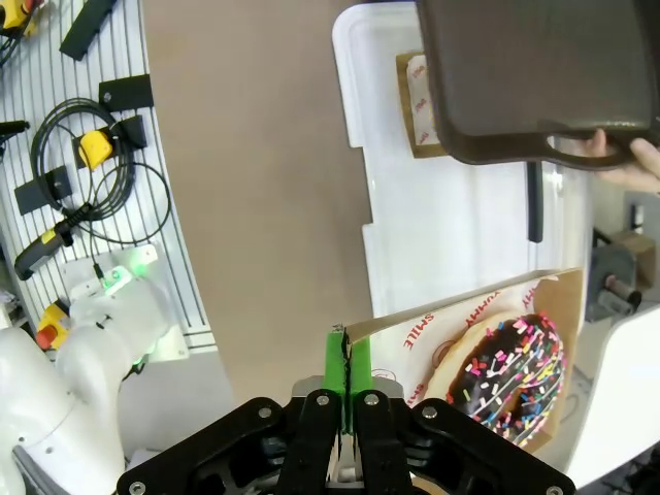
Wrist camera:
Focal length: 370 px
How far does the camera sit from the surface at (97, 156) in cm?
53.6cm
How far does the camera sit from the surface at (24, 262) in cm?
57.5cm
Taking the surface at (223, 18) as the closer one, how much farther is the surface at (156, 245) in cm?
23.2cm
